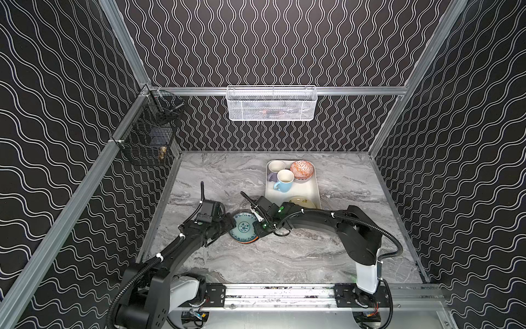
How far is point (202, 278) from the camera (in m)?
0.67
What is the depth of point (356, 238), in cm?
48.8
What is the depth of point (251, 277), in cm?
80.5
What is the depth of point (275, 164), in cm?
106.0
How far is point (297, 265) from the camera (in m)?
0.83
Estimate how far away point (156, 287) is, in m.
0.41
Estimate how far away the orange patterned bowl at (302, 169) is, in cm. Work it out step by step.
Opposite edges: (291, 169), (313, 169)
Physical size ≈ 11.4 cm
Size in the image = 313 - 291 = 22 px
Focal length ≈ 200 px
Distance = focal length × physical size / size in the image = 200 × 11.4 / 22 = 103.6 cm
